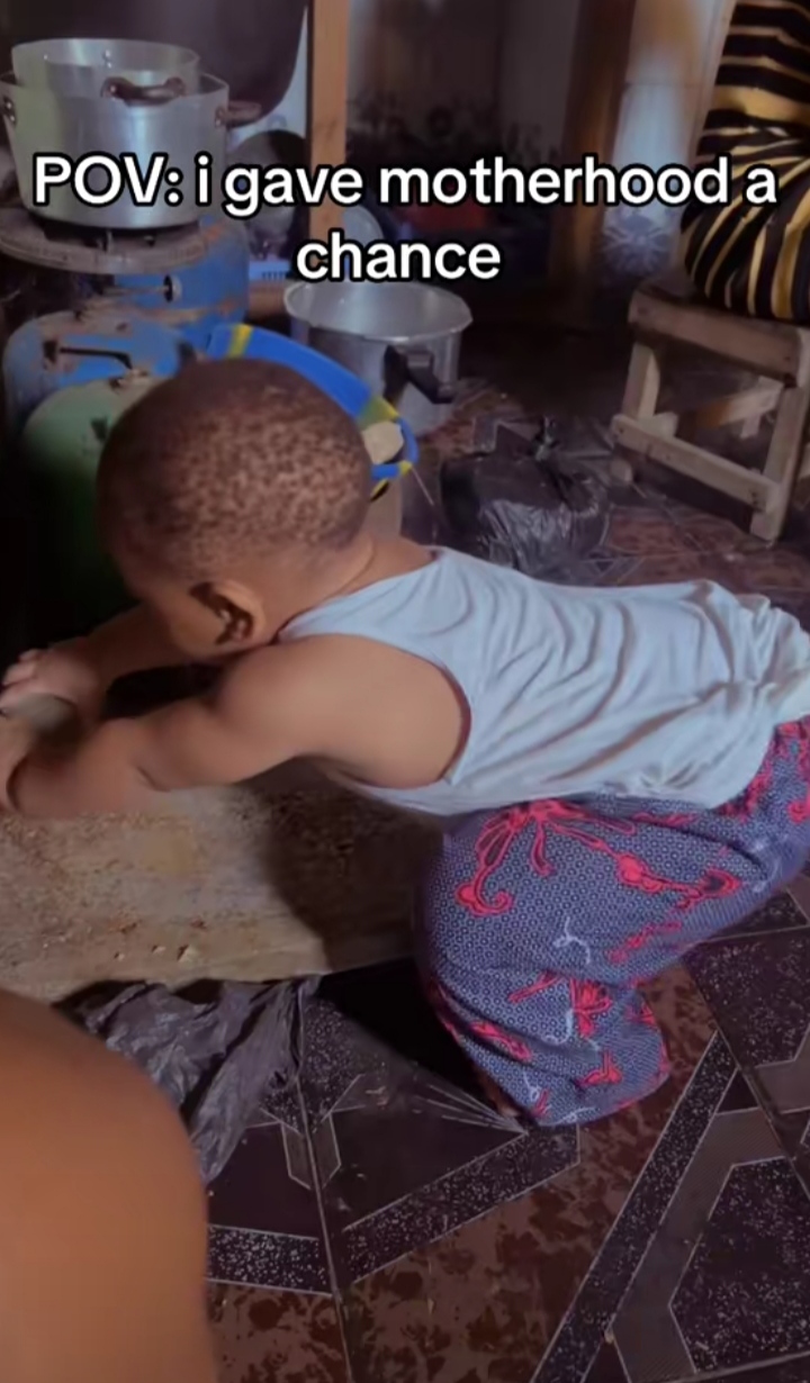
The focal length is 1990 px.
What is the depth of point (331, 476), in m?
1.700
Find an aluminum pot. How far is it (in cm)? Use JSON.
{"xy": [102, 65], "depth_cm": 274.2}
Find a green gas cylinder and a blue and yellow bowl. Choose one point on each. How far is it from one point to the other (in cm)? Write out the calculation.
Green gas cylinder: pixel (72, 504), depth ≈ 223.2 cm
Blue and yellow bowl: pixel (322, 379), depth ≈ 237.1 cm
Offset in the image plane ≈ 31.8 cm
Depth offset = 237.1 - 223.2 = 13.9 cm
Total distance = √(offset in the image plane² + depth offset²) = √(31.8² + 13.9²) = 34.7 cm
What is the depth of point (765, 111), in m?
2.816
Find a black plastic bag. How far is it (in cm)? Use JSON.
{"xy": [205, 1048], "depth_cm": 197.8}
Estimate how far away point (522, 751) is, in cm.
185.8
